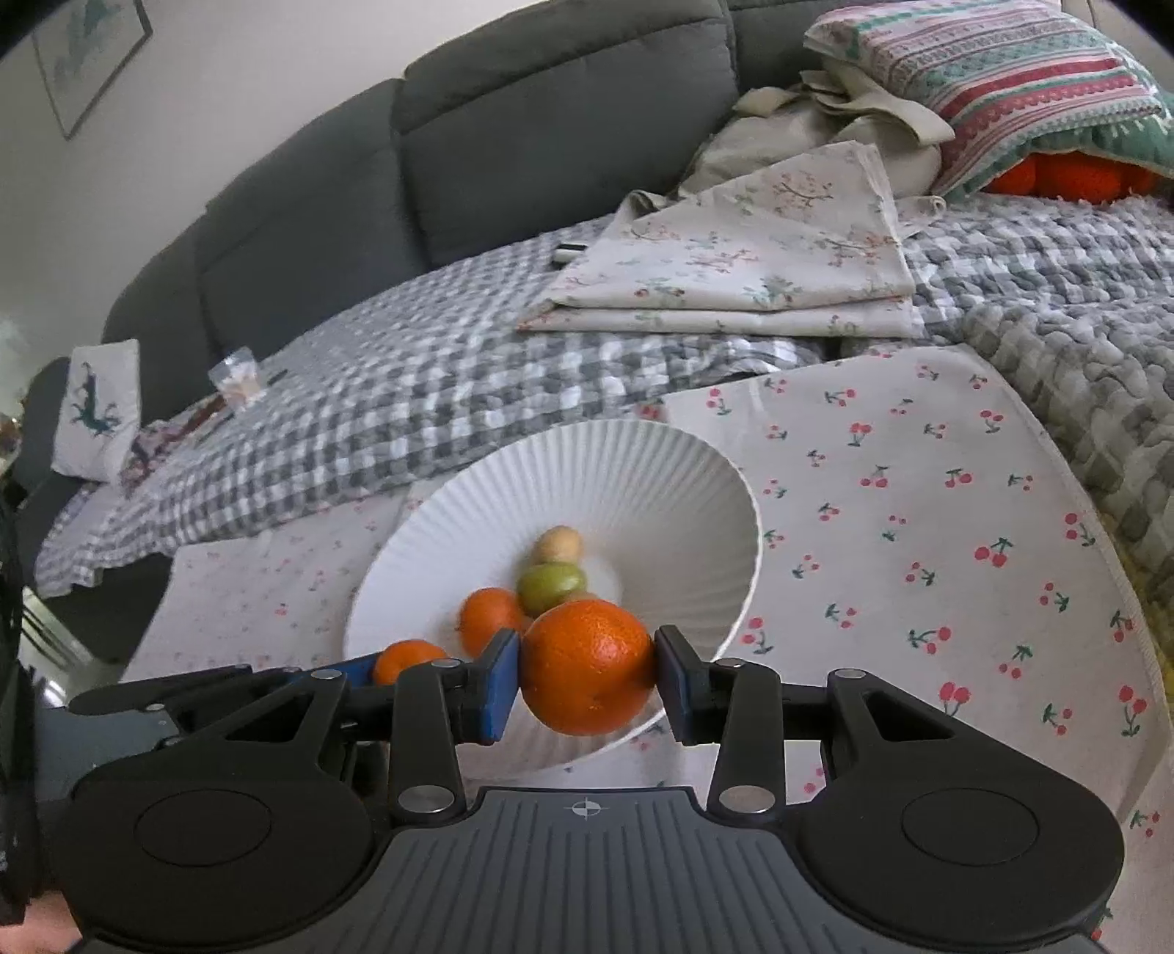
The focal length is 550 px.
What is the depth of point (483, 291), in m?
0.59
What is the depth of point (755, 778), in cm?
6.1
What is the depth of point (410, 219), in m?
0.83
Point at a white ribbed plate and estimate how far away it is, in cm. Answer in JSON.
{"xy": [666, 518], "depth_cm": 27.0}
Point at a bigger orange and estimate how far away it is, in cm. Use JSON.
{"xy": [588, 667], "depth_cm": 12.0}
